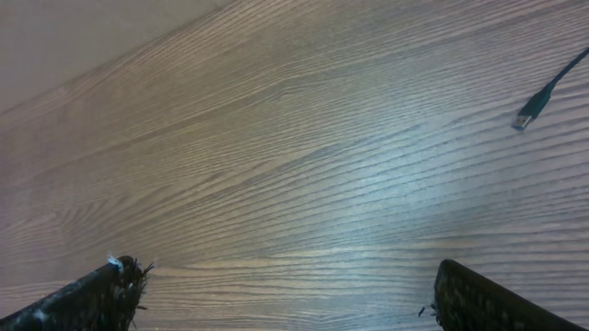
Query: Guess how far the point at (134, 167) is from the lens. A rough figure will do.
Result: approx. 49 cm
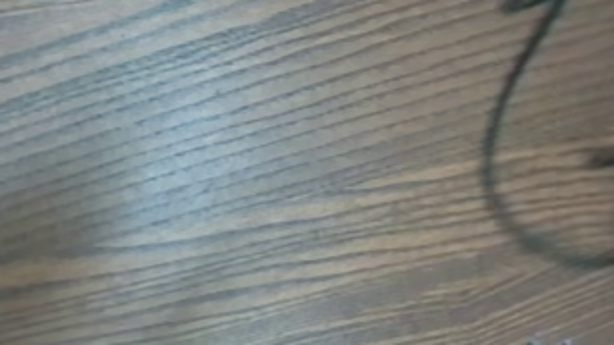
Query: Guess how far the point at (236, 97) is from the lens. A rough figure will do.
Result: approx. 33 cm
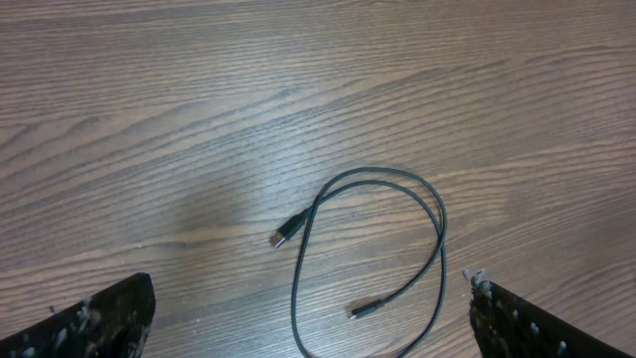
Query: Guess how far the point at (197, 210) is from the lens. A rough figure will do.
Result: approx. 31 cm
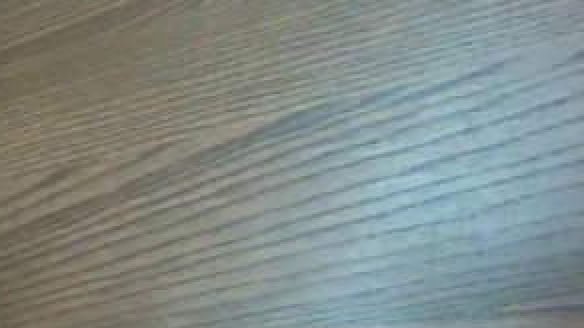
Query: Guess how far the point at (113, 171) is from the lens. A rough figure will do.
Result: approx. 40 cm
